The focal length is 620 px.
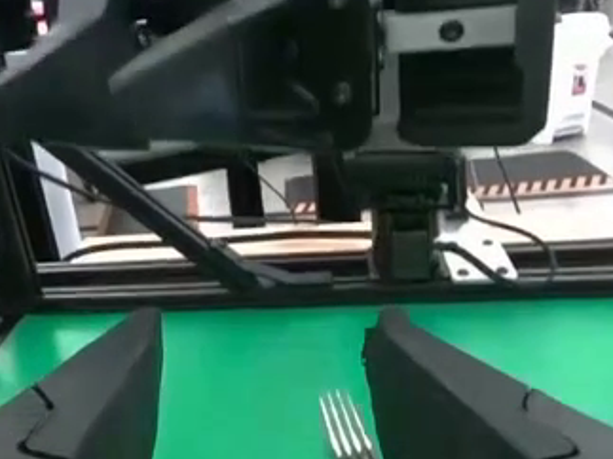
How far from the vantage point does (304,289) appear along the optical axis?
0.538m

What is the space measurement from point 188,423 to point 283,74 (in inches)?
12.25

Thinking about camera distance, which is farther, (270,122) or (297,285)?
(297,285)

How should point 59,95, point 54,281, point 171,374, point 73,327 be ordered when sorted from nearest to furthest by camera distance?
point 59,95
point 171,374
point 73,327
point 54,281

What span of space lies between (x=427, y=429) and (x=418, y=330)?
1.8cm

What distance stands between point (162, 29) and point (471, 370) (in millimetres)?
146

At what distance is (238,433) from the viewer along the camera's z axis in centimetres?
40.2

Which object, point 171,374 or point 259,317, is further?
point 259,317

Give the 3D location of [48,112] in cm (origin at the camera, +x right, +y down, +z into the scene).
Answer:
(-6.7, -3.0, 15.1)

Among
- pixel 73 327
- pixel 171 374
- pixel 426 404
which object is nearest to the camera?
pixel 426 404

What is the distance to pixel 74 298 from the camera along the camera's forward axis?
1.805ft

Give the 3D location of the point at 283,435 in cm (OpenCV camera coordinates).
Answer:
(-1.6, 13.3, 39.9)

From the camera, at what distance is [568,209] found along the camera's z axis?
2.683 m

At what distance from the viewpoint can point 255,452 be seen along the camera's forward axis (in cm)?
38.6

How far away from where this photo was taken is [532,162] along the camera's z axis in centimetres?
322.6

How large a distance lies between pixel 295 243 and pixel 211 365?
192 mm

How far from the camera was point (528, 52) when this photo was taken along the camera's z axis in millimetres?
170

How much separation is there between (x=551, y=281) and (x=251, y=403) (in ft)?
0.870

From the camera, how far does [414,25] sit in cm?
16.9

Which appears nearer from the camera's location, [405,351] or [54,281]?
[405,351]

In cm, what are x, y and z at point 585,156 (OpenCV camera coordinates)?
(133.4, -35.5, 324.2)

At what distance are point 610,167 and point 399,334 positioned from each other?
3.258 m

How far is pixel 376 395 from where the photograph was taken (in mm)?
100
